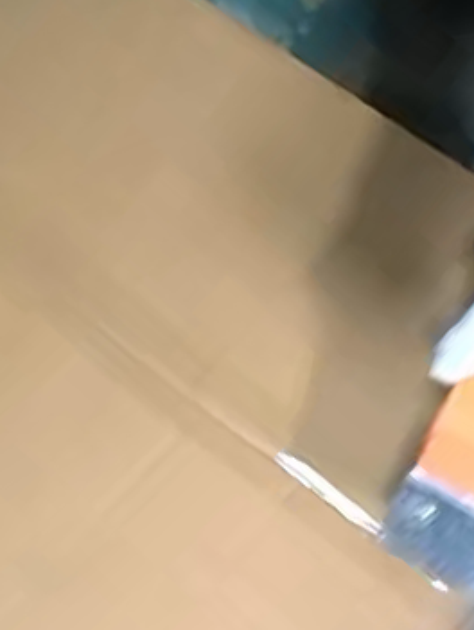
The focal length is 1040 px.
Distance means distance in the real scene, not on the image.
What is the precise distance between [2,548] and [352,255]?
0.24 m

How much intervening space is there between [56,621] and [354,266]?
249mm

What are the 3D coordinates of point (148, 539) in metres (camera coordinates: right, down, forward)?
(-0.042, 0.106, 0.487)

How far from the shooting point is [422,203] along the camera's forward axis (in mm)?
594

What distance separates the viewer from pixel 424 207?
594 mm

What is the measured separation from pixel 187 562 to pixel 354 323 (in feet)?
0.54

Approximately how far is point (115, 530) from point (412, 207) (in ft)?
0.82

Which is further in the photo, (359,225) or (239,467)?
(359,225)

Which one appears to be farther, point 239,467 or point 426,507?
point 239,467

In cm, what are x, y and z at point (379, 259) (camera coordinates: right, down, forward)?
(8.0, -3.1, 58.4)

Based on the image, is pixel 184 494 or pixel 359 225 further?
pixel 359 225

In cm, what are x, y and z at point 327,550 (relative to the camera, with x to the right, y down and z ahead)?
(4.4, 11.3, 49.0)

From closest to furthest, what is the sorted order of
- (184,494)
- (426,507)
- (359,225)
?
(426,507)
(184,494)
(359,225)

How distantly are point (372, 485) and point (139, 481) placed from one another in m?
0.12

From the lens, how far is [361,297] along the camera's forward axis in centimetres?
57.4

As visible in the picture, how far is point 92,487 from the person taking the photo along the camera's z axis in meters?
0.50

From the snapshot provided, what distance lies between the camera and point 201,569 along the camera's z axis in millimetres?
482

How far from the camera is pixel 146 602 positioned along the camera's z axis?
47.3cm

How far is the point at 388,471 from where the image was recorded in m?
0.51

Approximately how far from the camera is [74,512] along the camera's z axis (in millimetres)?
496

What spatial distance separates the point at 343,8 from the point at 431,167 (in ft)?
1.97

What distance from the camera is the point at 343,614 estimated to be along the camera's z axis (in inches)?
18.74

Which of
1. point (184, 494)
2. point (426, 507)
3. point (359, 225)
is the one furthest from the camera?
point (359, 225)
